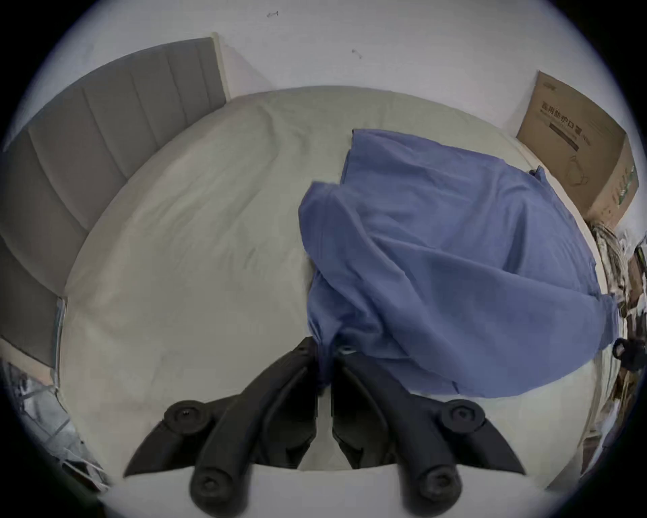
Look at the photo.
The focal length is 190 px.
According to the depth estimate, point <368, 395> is 5.9 cm from the camera.
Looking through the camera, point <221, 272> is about 13.8 cm away.
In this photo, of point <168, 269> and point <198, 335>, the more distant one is point <168, 269>.
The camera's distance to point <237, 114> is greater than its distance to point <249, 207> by 21.7 cm.
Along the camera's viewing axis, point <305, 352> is 8.9 cm out.
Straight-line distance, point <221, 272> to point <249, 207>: 7.1 cm.
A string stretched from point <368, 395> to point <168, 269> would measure 18.7 cm.
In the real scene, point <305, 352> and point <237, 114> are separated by 58.5 cm, point to point.
